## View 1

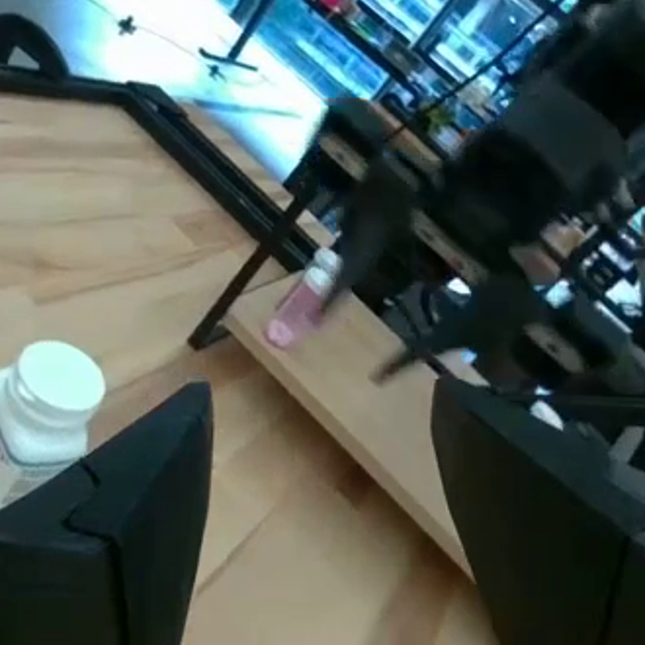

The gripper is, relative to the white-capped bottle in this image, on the right.
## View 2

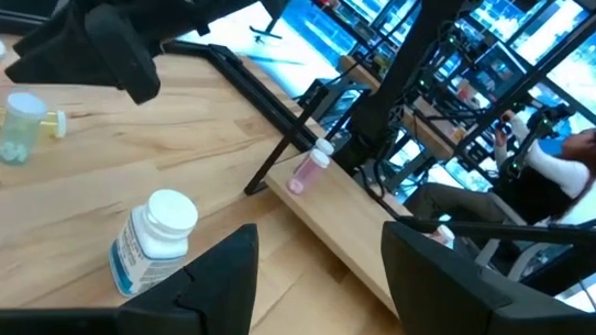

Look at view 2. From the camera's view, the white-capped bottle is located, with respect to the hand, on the left.
